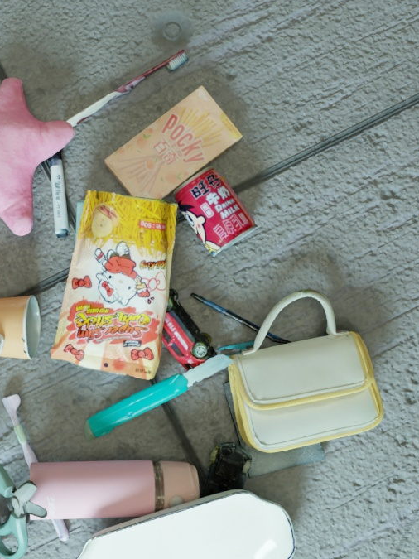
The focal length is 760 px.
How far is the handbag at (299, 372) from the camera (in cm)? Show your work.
Edges: (286, 295), (321, 442)
True span across the view ~ 17.8 cm
Span in the image = sqrt((321 - 286)**2 + (442 - 295)**2) = 151 px
Distance from the camera = focal length * true span / span in the image = 760 * 17.8 / 151 = 89.6 cm
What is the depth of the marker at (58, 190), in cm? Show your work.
Edges: (53, 155), (62, 237)
True span across the view ~ 10.5 cm
Span in the image = sqrt((62 - 53)**2 + (237 - 155)**2) = 82 px
Distance from the camera = focal length * true span / span in the image = 760 * 10.5 / 82 = 97.3 cm
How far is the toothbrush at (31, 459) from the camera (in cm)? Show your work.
Edges: (10, 395), (63, 542)
True span across the view ~ 19.2 cm
Span in the image = sqrt((63 - 10)**2 + (542 - 395)**2) = 156 px
Distance from the camera = focal length * true span / span in the image = 760 * 19.2 / 156 = 93.5 cm
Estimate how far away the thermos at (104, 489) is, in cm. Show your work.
Edges: (34, 494), (200, 488)
True span across the view ~ 19.8 cm
Span in the image = sqrt((200 - 34)**2 + (494 - 488)**2) = 166 px
Distance from the camera = focal length * true span / span in the image = 760 * 19.8 / 166 = 90.7 cm
